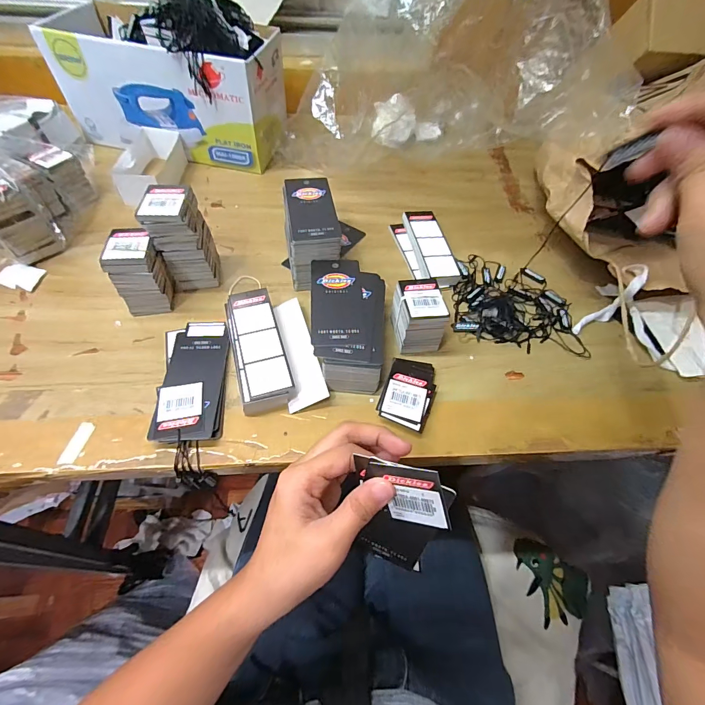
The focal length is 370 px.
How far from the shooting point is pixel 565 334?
391mm

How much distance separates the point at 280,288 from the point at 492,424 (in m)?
0.258

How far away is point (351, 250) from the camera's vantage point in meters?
0.449

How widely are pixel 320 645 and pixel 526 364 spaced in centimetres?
33.8

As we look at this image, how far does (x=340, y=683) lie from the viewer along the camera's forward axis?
31.1 cm

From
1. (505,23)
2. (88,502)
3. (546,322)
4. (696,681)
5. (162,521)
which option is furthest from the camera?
(162,521)

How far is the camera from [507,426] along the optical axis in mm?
329

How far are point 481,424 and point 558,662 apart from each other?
0.391m

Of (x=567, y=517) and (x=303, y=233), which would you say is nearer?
(x=303, y=233)

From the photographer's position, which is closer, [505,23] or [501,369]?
[505,23]

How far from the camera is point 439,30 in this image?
0.960 ft

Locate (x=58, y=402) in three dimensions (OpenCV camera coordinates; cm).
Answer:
(-25.3, 4.3, 31.6)

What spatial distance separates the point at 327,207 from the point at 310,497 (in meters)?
0.306

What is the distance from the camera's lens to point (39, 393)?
1.045ft

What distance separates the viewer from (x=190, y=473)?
0.966 feet

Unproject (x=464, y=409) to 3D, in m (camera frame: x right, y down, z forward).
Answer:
(0.102, 0.053, 0.336)

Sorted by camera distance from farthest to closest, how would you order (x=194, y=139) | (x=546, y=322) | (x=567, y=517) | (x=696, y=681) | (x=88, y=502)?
(x=567, y=517) > (x=88, y=502) > (x=194, y=139) > (x=546, y=322) > (x=696, y=681)

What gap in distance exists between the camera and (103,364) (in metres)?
0.340

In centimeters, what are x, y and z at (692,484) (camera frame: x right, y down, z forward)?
(18.6, 7.2, 20.0)

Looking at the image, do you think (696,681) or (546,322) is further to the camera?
(546,322)

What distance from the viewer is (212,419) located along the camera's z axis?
0.305 m

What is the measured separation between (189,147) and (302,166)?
0.519 ft

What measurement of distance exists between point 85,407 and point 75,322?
0.345 ft
